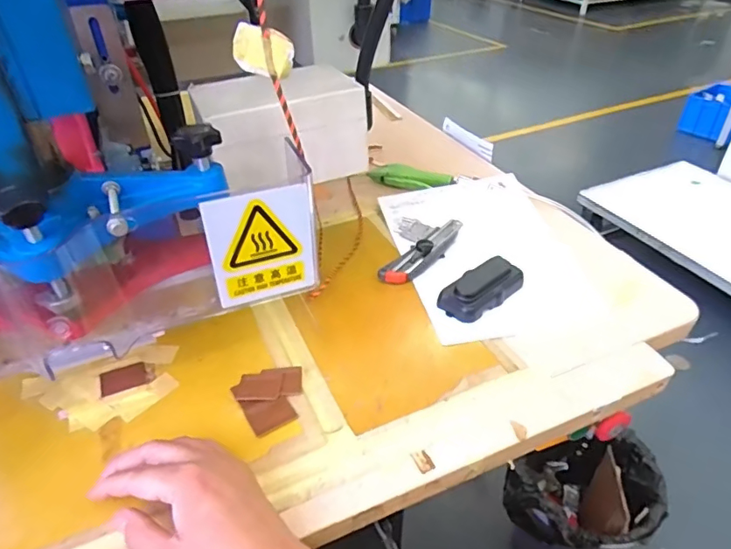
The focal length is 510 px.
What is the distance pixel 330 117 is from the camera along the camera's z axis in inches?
19.49

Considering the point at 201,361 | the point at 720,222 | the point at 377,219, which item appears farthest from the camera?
the point at 720,222

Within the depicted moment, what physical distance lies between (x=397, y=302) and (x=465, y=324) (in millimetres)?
80

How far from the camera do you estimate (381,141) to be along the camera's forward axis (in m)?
1.02

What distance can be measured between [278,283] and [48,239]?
0.17 metres

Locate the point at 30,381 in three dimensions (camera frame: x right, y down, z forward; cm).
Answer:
(-31.4, 10.0, 47.5)

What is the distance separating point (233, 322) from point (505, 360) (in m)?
0.28

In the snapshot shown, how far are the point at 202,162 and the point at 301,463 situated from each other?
0.26m

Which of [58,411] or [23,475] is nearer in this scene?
[23,475]

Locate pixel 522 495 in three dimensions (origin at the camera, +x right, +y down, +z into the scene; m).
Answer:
(0.287, 0.404, 0.930)

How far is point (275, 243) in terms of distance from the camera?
40.1cm

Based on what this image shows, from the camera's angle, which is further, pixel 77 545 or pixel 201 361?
pixel 201 361

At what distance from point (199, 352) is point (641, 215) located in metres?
1.93

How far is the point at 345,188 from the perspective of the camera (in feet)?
2.55

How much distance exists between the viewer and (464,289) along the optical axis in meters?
0.56

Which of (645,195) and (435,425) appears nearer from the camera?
(435,425)

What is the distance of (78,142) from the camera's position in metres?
0.44

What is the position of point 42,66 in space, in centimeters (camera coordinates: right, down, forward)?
(-19.7, -12.7, 31.0)

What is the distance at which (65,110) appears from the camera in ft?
1.10

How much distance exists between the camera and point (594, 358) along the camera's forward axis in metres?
0.50

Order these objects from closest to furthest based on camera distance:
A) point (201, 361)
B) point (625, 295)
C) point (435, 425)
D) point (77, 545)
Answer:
point (77, 545) < point (435, 425) < point (201, 361) < point (625, 295)

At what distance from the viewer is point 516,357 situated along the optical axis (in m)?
0.51

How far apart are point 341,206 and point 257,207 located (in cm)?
37.6
